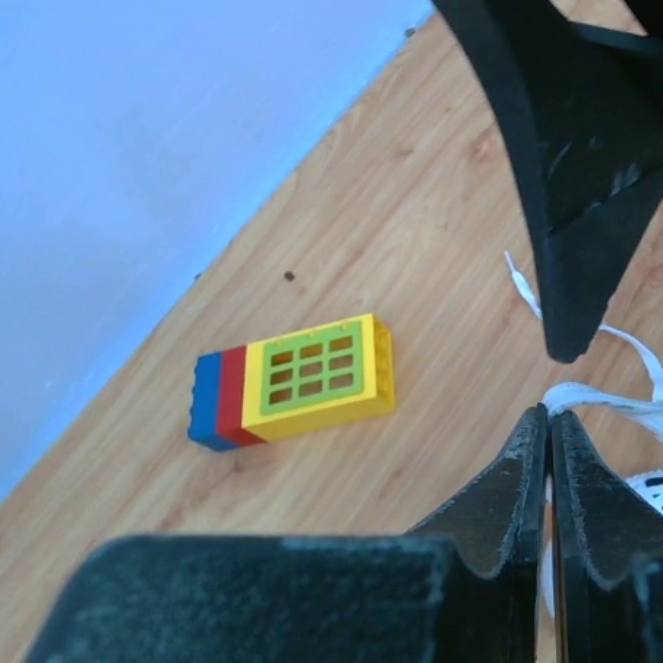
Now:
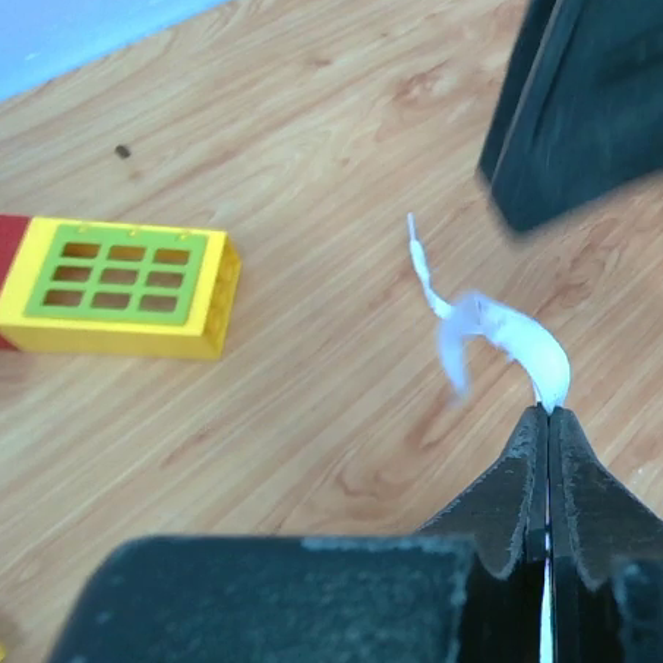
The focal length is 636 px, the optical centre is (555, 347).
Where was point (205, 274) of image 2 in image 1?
[366, 349]
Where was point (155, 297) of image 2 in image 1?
[338, 377]
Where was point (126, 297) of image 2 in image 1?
[320, 383]
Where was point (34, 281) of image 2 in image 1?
[260, 389]
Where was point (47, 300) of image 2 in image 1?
[272, 400]
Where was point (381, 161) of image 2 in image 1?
[472, 216]
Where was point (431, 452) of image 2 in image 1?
hidden
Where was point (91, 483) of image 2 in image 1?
[335, 524]
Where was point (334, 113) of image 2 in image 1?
[427, 190]
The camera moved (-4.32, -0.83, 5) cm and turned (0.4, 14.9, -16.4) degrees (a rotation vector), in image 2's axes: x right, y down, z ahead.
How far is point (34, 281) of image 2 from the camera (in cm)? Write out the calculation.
Match in image 1: (260, 389)
Lens distortion: too large to triangulate
Depth by eye ≈ 31.3 cm
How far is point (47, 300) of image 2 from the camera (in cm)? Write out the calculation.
Match in image 1: (272, 400)
Lens distortion: too large to triangulate
Depth by eye ≈ 31.0 cm
